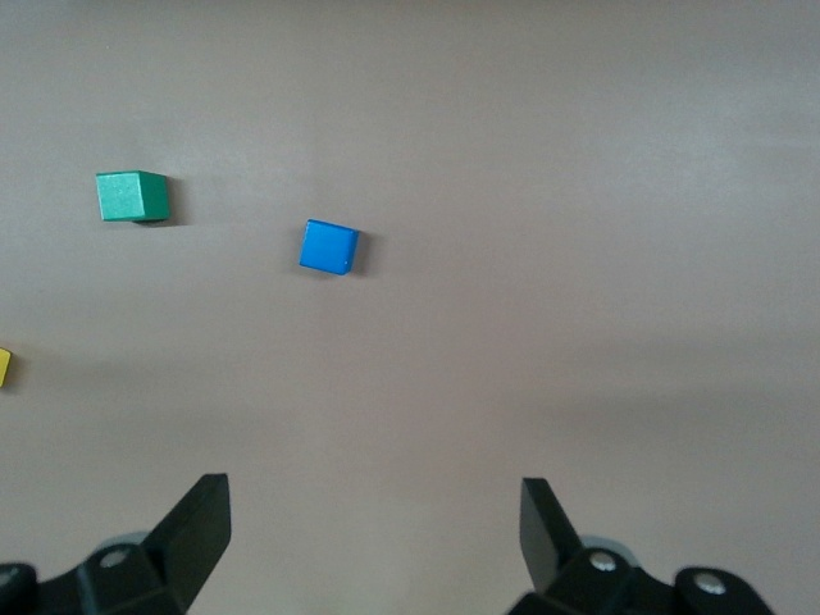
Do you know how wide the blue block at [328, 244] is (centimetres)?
5.5cm
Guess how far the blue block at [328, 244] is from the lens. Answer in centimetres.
51.8cm
